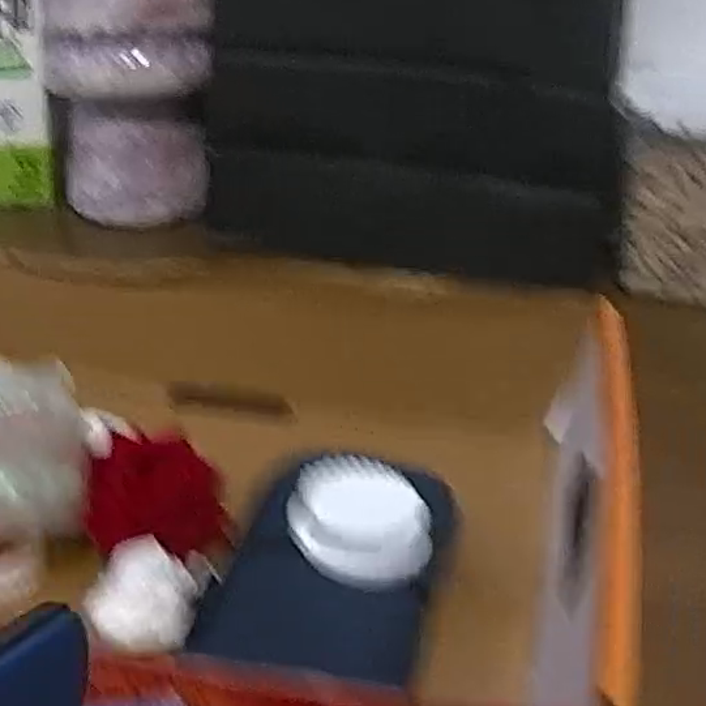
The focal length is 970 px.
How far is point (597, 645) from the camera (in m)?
0.232
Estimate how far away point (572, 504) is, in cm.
34.0
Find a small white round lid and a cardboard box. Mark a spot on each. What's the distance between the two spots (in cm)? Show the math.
Small white round lid: pixel (356, 516), depth: about 29.8 cm
Cardboard box: pixel (487, 386), depth: about 41.7 cm
Difference across the image: about 6.4 cm
Depth difference = 41.7 - 29.8 = 11.9 cm
Distance = sqrt(difference across the image^2 + depth difference^2) = sqrt(6.4^2 + 11.9^2) = 13.5 cm
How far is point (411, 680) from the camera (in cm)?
27.7
